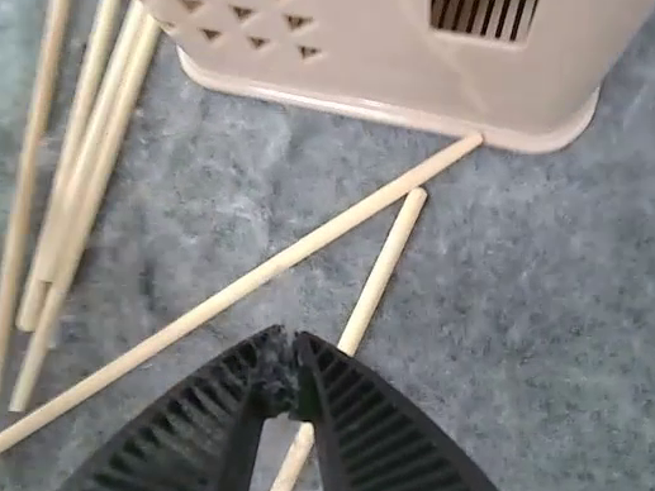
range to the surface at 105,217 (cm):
21
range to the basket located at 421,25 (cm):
14
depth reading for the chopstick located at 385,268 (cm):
18
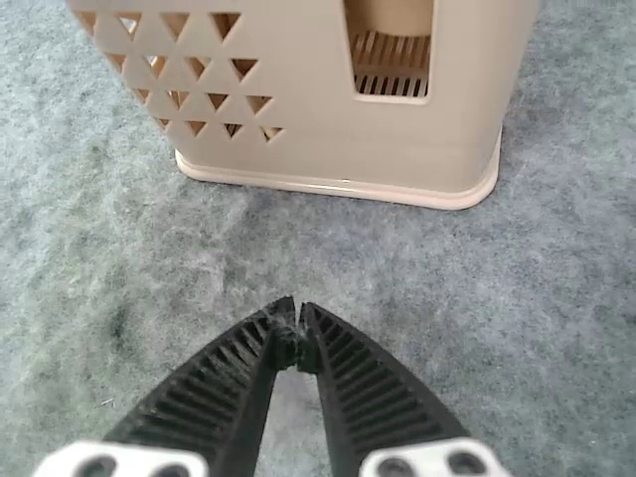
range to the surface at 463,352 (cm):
15
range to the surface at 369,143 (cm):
16
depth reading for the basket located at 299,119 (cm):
16
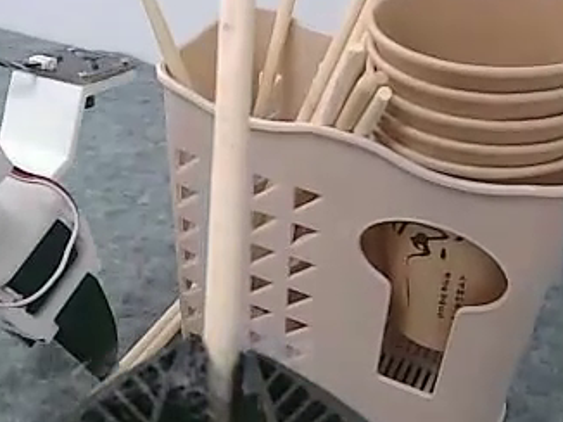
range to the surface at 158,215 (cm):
49
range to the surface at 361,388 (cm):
33
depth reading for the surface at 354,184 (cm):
26
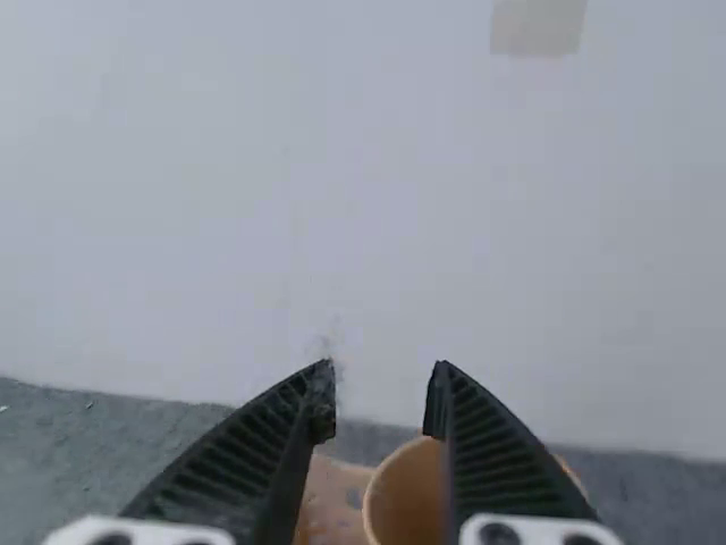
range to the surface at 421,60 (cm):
35
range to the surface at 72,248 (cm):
51
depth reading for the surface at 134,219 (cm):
47
